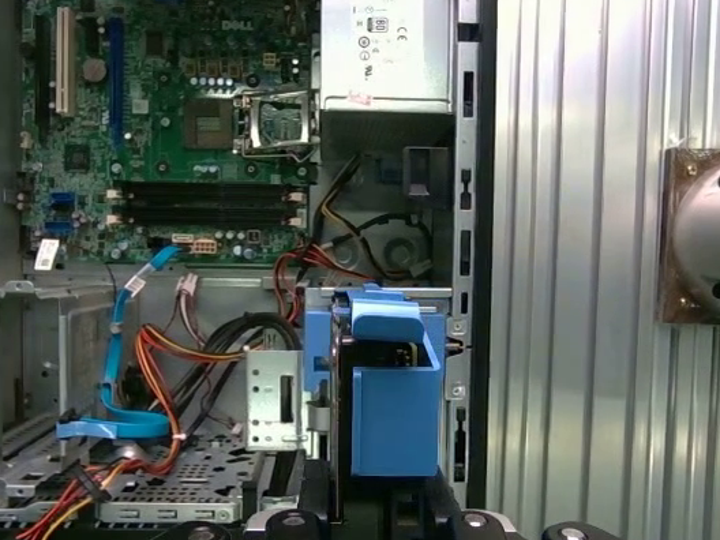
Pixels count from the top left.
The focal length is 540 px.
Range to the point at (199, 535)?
Somewhere near 102 mm.
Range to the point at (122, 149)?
Somewhere near 448 mm.
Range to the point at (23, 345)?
Somewhere near 458 mm.
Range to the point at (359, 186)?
Somewhere near 471 mm.
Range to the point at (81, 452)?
Somewhere near 350 mm.
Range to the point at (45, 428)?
Somewhere near 410 mm.
